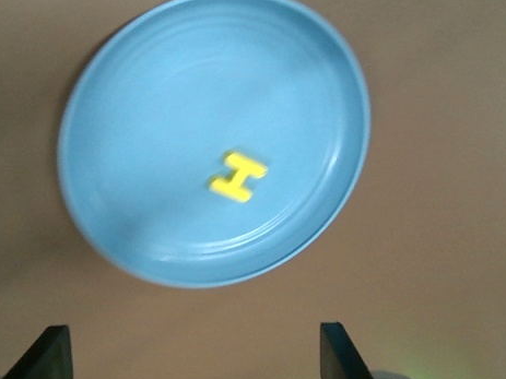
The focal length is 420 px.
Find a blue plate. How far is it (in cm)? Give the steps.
Position in the image: (146, 97)
Edges: (99, 252), (328, 23)
Size in the image = √((328 − 99)² + (252 − 23)²) = 324 px
True size ≈ 19.5 cm
Distance from the camera = focal length × true size ÷ size in the image = 420 × 19.5 ÷ 324 = 25.3 cm
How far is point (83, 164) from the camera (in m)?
0.25
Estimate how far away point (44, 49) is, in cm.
22.9
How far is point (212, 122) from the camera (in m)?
0.27
